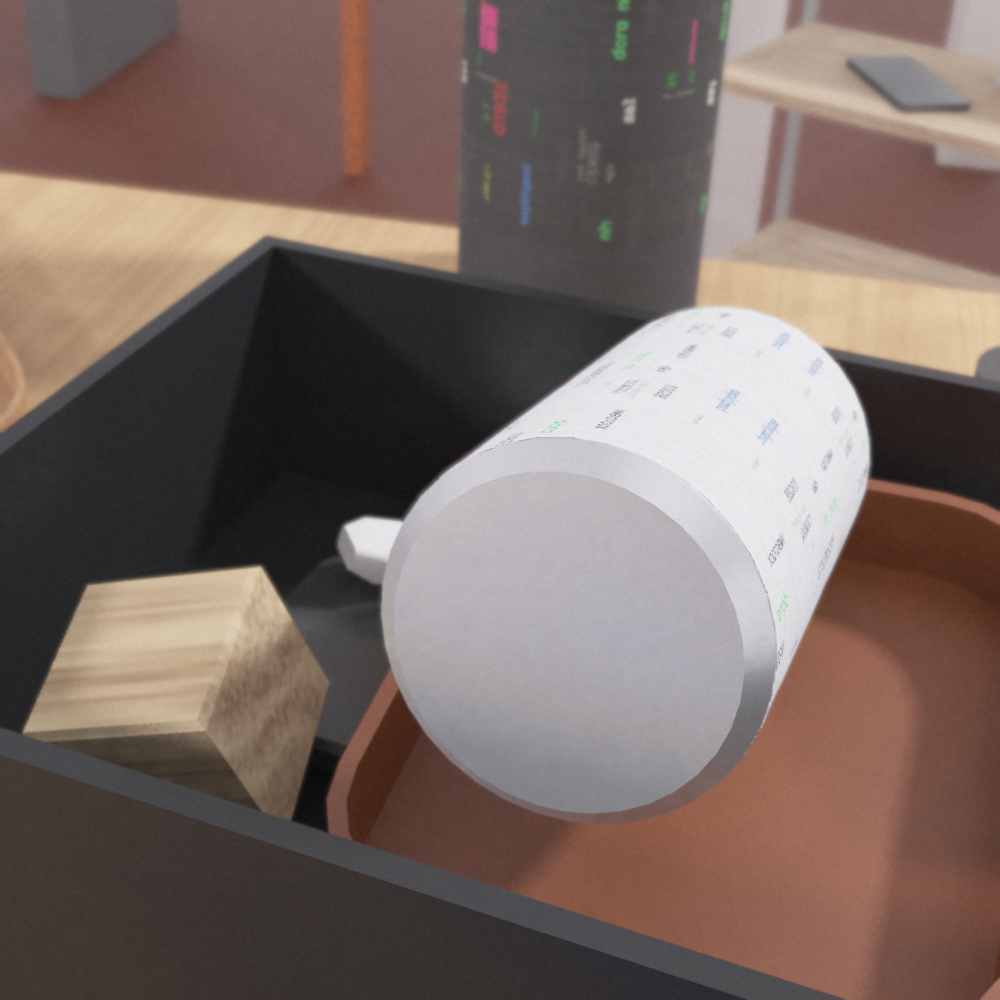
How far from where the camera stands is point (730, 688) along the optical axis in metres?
0.234

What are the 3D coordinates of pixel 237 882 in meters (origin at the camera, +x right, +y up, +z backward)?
(-0.041, -0.060, -0.239)

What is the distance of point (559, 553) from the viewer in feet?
0.778

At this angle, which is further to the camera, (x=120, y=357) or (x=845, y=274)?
(x=845, y=274)

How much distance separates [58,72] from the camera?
3.306 meters

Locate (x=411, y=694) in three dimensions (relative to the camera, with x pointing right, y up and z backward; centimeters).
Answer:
(-1.5, -3.2, -25.4)

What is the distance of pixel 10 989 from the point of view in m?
0.280

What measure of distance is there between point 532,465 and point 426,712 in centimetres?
4.8

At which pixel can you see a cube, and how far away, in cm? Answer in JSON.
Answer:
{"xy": [188, 686], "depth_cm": 28.8}

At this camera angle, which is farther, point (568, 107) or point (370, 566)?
point (568, 107)

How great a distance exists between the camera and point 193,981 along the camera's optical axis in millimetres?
257

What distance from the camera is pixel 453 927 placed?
0.225 m

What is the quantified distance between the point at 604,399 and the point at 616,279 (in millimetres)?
261

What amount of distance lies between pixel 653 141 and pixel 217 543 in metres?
0.192

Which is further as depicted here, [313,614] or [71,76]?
[71,76]

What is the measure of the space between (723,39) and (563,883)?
1.001ft

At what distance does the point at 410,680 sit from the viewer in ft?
0.831

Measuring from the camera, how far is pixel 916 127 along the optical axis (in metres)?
1.358
